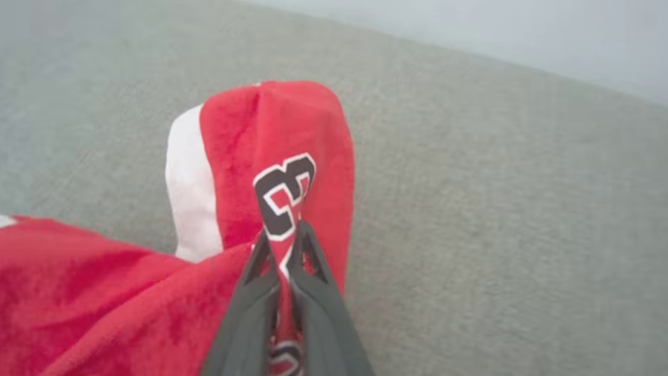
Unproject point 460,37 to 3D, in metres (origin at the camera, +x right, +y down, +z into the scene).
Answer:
(0.143, -0.170, 0.421)

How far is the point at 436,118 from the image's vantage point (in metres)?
0.205

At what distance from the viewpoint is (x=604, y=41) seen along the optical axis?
377mm

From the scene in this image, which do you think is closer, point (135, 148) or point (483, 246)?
point (483, 246)

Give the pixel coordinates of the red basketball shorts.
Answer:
(26, 315)

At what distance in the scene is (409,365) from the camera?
0.411ft

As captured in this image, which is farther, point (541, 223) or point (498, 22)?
point (498, 22)

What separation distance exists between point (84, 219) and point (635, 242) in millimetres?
259

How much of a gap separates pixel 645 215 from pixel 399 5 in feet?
1.128

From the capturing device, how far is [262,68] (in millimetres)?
235

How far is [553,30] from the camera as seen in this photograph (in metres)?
0.387

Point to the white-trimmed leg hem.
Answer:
(190,182)

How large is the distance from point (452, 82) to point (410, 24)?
0.240 m

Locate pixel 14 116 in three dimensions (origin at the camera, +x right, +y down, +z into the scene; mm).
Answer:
(-212, -49, 209)

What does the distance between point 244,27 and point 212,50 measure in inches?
1.43

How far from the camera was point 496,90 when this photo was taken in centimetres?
22.3

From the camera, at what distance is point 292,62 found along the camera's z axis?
23.9 centimetres

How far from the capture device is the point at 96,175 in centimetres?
17.8

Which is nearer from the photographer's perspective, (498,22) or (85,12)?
(85,12)
